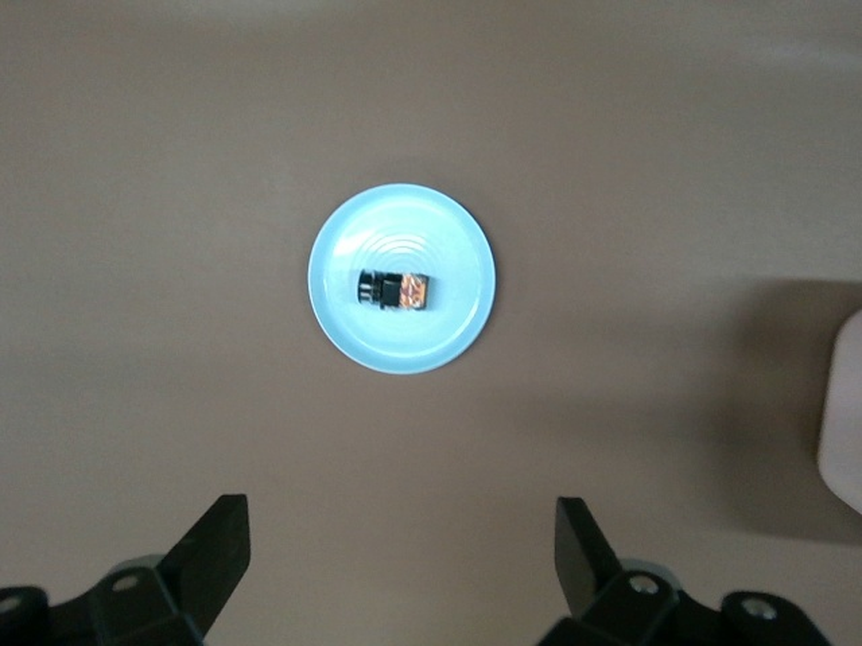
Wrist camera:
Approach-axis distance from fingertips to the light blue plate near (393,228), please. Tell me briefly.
About 36.8 centimetres.
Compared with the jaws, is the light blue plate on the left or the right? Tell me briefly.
The answer is left.
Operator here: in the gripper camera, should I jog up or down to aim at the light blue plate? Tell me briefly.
Move the hand up.
